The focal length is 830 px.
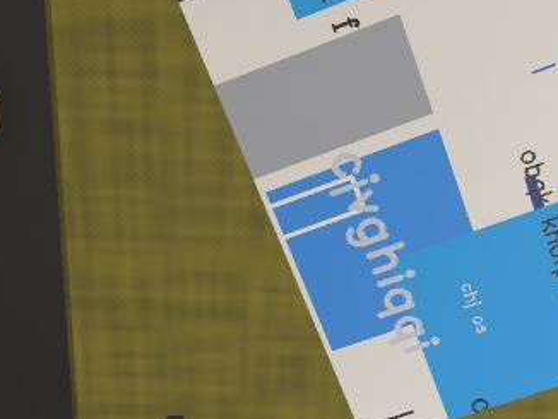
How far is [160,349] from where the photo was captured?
0.763 ft

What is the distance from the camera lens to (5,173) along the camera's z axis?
103.0cm

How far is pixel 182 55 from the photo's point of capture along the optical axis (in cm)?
20.3

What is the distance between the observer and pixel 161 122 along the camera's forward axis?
0.687ft

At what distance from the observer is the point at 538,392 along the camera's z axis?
0.777 ft

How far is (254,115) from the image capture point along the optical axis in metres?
0.208

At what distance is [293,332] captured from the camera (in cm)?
23.0

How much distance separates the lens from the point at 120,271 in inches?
8.82

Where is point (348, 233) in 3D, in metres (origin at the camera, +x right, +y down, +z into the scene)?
(0.018, 0.006, 0.220)

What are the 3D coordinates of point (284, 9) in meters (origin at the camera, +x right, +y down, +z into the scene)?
(0.001, -0.048, 0.199)

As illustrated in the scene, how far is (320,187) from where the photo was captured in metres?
0.215
